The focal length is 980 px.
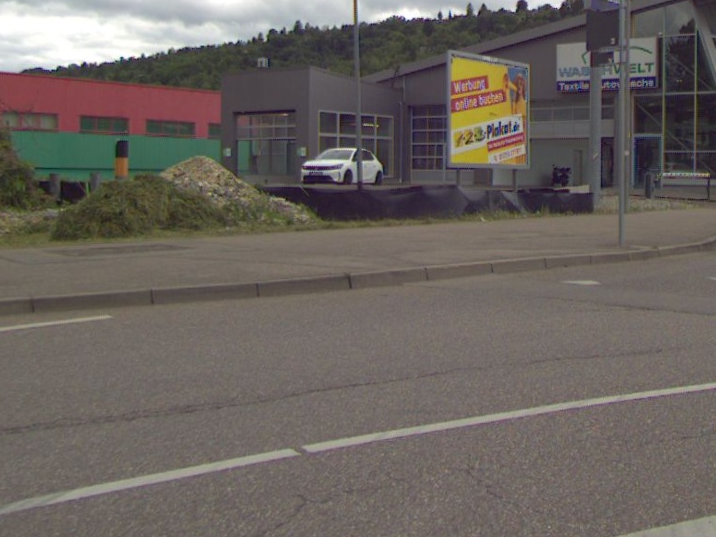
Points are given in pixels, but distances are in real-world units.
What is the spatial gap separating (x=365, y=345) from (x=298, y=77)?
41.7 m

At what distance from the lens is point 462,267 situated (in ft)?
36.3

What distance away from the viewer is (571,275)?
1093cm

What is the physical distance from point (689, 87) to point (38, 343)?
3953 cm

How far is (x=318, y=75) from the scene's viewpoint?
4848cm

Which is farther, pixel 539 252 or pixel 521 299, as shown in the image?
pixel 539 252

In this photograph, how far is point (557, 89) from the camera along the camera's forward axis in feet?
153

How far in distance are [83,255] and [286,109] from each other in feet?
146

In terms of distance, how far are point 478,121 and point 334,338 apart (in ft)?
61.1

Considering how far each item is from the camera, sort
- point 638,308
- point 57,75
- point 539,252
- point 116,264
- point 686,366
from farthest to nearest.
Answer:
point 57,75 > point 539,252 > point 116,264 > point 638,308 > point 686,366

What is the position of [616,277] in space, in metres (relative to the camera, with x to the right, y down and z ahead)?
(2.90, 0.10, 10.86)

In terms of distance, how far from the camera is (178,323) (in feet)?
27.2

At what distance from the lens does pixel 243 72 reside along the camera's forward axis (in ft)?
166

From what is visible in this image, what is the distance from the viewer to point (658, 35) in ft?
141

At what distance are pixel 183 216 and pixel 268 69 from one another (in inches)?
1368

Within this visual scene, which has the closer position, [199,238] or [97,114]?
[199,238]

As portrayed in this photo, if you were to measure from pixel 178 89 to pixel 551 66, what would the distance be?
2793 cm

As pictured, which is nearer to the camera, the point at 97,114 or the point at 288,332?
the point at 288,332

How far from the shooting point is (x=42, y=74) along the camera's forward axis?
57.4 metres

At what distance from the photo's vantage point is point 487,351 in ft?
23.8

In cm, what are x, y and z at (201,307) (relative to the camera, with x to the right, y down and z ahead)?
(-137, 32, 897)

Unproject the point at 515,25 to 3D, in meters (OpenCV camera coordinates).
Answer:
(7.84, -11.55, 47.50)

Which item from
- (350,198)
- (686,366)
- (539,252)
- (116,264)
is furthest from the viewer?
(350,198)
